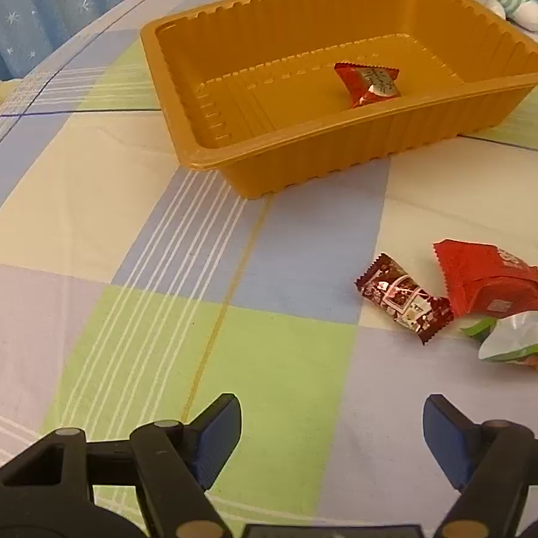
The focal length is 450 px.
If the length of the orange plastic tray at (252, 93) is found by multiplying the length of the dark red foil candy at (387, 285) by some factor, would a factor smaller than 1 be wrong?
Answer: Yes.
Held at the same distance in front of a wrist camera, which would block more of the view, the orange plastic tray at (252, 93) or the dark red foil candy at (387, 285)?
Answer: The orange plastic tray.
To move the dark red foil candy at (387, 285) farther from the frame's centre, would a left or right pan of the camera help?
Answer: Left.
